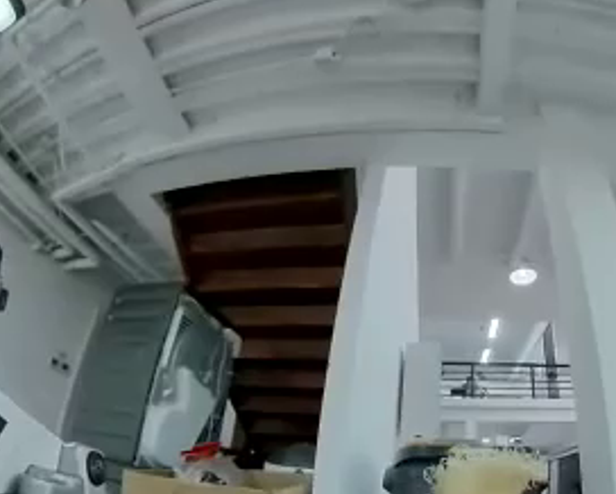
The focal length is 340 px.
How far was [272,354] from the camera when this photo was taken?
2.85 m

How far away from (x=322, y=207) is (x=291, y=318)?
0.91 meters

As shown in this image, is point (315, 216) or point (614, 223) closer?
point (614, 223)

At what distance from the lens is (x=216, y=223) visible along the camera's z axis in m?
2.77

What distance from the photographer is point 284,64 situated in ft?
6.53

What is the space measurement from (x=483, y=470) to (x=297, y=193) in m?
2.38

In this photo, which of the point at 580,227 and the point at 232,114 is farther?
the point at 232,114

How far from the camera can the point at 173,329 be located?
1.78 metres

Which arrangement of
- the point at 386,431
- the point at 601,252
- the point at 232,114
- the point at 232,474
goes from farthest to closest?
the point at 232,114
the point at 386,431
the point at 232,474
the point at 601,252

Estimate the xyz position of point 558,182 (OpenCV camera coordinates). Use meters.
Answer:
(1.047, -0.360, 1.276)

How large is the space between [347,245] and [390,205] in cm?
50.4

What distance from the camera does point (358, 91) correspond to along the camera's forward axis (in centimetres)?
198.0

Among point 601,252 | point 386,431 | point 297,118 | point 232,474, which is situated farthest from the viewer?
point 297,118

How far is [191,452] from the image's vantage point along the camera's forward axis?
4.041 feet

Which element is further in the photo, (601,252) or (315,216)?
(315,216)

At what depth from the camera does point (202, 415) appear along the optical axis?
1787 millimetres

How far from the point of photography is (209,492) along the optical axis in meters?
0.87

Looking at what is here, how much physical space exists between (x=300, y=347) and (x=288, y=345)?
0.10 meters

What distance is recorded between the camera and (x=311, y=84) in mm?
2034

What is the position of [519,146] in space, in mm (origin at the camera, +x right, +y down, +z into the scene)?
(1033, -596, 1598)

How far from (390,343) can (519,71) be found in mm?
1725

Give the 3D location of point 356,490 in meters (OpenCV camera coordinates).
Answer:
(0.118, 0.881, 1.059)

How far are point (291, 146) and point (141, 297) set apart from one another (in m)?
1.14
